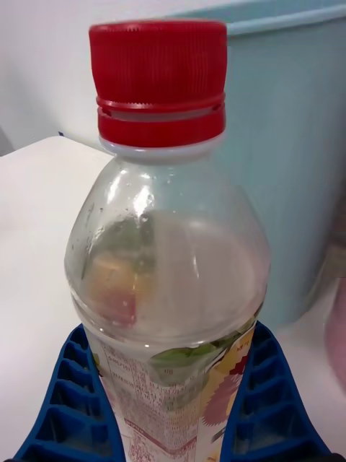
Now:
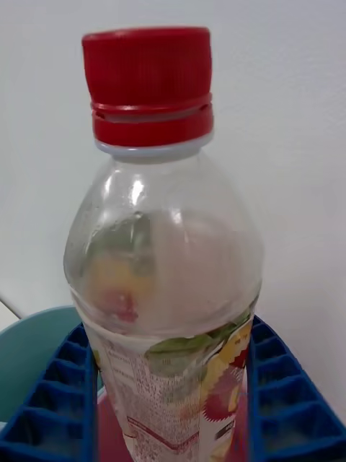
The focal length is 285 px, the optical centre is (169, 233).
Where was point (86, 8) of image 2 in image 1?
out of view
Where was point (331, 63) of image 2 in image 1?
out of view
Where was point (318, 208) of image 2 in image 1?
out of view
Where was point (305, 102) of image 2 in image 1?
out of view
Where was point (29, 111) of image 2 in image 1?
out of view
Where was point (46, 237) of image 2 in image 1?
out of view
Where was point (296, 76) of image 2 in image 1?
out of view
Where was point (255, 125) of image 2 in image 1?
out of view
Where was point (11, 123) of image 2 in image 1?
out of view
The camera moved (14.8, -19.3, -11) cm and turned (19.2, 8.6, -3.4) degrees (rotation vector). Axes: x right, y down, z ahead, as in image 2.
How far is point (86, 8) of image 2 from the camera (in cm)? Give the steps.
Match in image 1: out of view, so can't triangulate
Estimated depth ≈ 27.3 cm
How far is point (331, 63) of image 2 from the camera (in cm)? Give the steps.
Match in image 1: out of view, so can't triangulate
Estimated depth ≈ 18.8 cm
